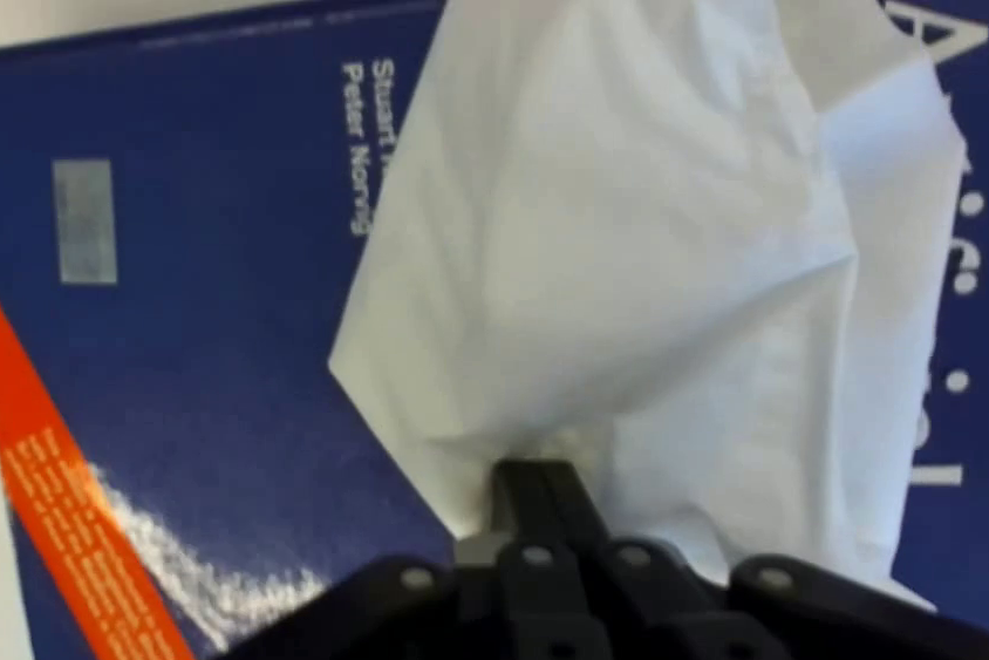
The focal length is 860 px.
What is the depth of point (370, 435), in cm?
18.1
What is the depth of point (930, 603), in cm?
16.4
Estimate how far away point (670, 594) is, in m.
0.117
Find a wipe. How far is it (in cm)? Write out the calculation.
Position in the image: (642, 308)
Opposite edges: (376, 219), (934, 316)
Size in the image = √((934 - 376)² + (316 - 219)²) = 566 px
Physical size ≈ 9.9 cm
Distance from the camera = focal length · physical size / size in the image = 860 · 9.9 / 566 = 15.0 cm
